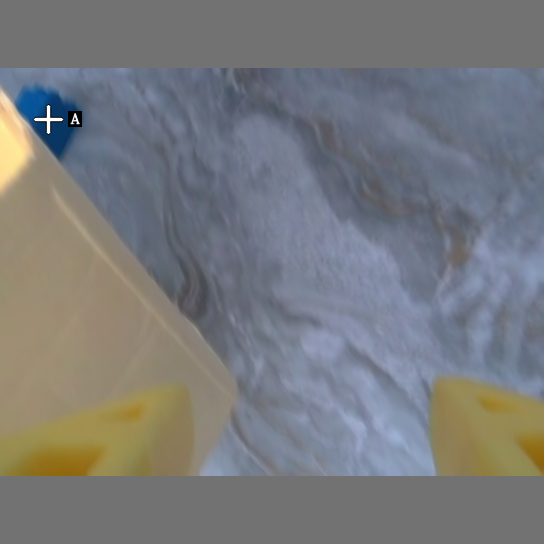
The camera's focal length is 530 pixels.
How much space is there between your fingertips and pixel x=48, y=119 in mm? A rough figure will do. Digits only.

356

